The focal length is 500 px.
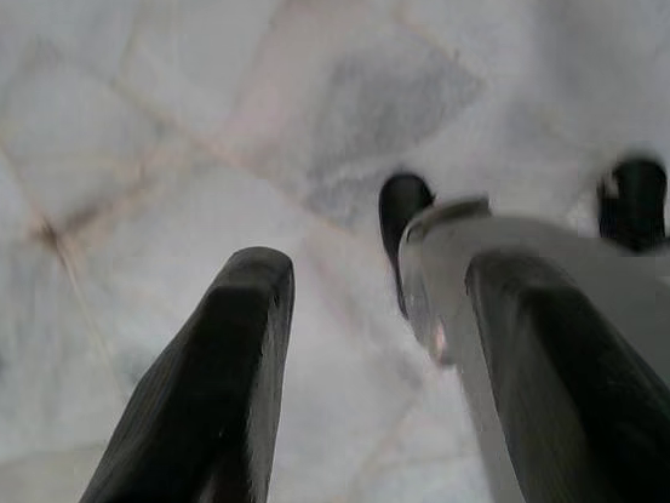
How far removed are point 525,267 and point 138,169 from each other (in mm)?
626

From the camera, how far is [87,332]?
2.259 ft

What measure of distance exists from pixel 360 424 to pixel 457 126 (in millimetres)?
424

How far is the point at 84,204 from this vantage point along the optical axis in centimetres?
64.6

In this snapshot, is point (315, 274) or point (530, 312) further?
point (315, 274)

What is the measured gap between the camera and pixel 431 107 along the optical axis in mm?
595

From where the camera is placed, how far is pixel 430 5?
56.9cm

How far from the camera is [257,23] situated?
58.5cm

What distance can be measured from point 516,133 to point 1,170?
2.163ft

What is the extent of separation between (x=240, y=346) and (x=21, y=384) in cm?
80.1

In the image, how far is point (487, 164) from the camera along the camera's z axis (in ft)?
1.980

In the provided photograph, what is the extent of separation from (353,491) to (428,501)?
0.110 metres

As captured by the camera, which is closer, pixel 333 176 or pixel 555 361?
pixel 555 361

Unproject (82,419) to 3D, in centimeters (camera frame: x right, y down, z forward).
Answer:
(-36.3, 24.3, 72.4)

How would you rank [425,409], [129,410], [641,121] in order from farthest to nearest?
[425,409]
[641,121]
[129,410]

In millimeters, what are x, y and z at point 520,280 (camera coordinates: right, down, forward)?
(31, 5, 81)

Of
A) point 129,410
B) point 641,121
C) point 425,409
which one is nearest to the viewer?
point 129,410

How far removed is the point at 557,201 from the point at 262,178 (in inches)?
14.83

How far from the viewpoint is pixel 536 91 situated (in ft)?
1.910

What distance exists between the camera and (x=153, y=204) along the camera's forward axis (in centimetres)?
64.0

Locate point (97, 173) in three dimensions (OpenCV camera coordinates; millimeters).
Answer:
(-305, -100, 636)

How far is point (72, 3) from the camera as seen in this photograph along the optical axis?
0.595 metres

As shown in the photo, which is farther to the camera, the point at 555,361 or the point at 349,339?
the point at 349,339
